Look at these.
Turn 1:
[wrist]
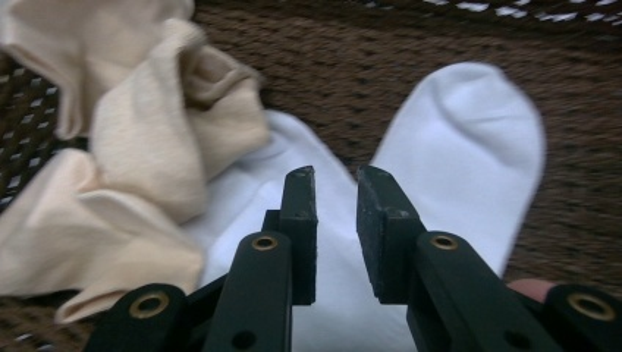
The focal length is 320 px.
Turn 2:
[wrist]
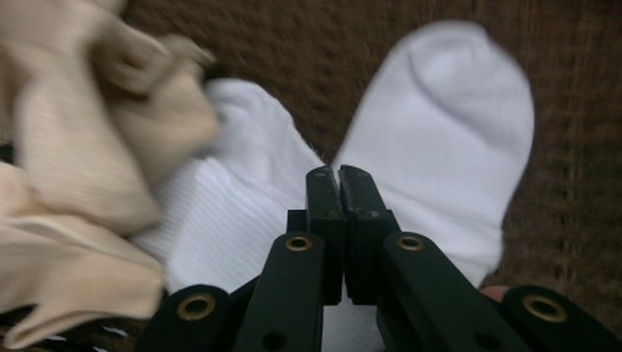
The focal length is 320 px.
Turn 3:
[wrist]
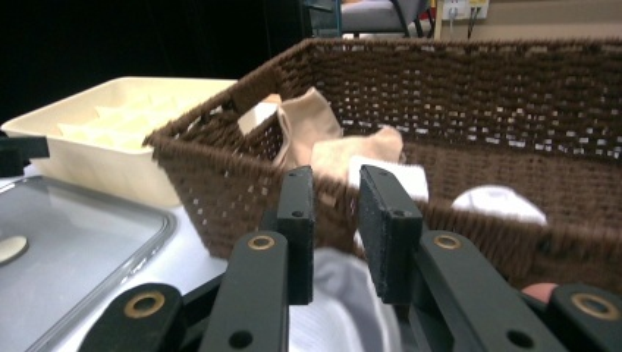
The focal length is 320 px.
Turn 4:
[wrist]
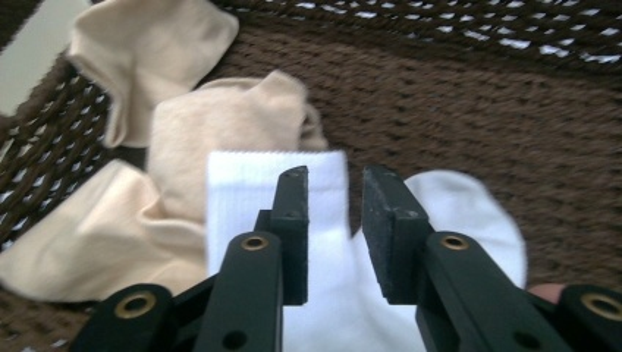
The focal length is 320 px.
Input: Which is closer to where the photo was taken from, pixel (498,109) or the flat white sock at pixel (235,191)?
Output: flat white sock at pixel (235,191)
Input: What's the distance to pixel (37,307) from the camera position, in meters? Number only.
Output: 0.16
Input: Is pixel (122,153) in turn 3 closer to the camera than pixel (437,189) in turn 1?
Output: No.
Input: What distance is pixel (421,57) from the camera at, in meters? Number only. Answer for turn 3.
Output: 0.35
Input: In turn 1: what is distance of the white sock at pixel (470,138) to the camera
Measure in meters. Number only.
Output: 0.19
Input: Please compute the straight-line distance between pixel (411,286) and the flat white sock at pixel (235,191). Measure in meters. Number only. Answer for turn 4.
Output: 0.09
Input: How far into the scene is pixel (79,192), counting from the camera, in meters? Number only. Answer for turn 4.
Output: 0.17
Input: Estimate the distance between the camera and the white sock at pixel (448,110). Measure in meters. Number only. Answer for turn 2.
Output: 0.16
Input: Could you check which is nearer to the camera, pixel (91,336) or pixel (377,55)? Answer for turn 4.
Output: pixel (91,336)
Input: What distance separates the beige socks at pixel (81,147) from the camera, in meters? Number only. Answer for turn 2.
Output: 0.14
